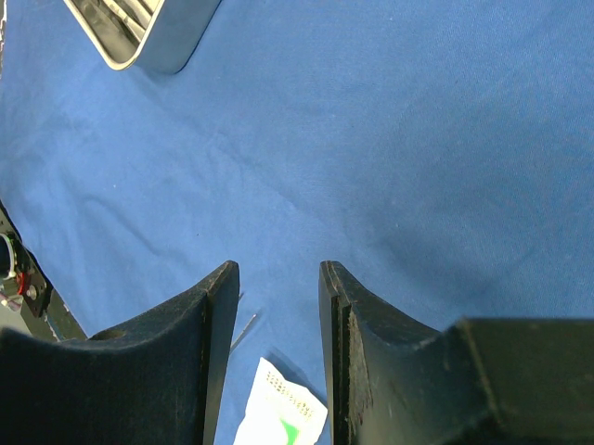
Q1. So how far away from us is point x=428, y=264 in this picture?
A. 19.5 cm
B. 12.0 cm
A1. A

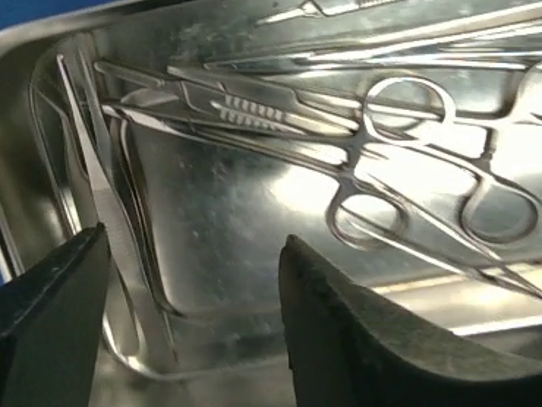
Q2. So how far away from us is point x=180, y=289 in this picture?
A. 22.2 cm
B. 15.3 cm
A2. A

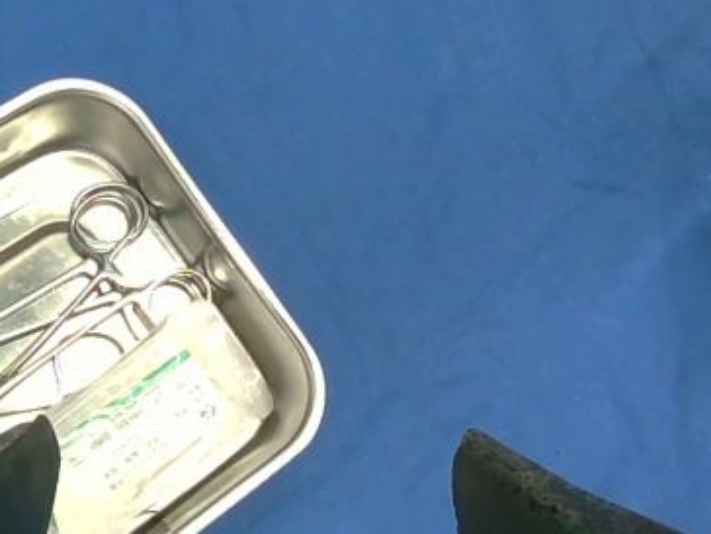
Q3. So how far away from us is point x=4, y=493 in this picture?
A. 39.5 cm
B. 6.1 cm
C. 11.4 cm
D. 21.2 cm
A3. C

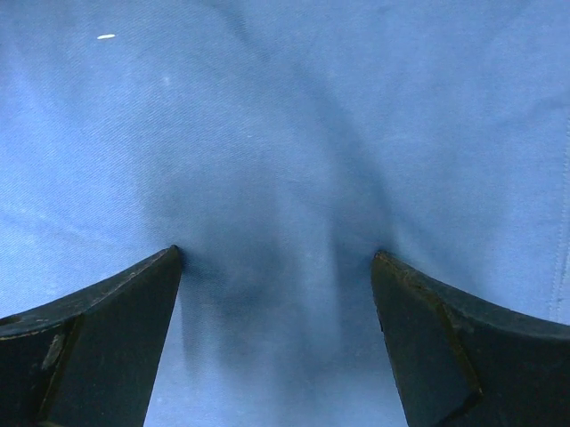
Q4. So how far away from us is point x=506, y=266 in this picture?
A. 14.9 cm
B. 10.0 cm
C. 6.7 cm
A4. A

